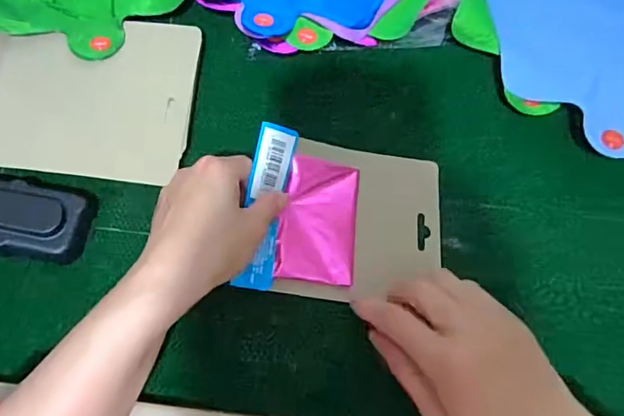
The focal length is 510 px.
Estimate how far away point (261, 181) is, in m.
0.350
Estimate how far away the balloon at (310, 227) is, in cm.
36.5
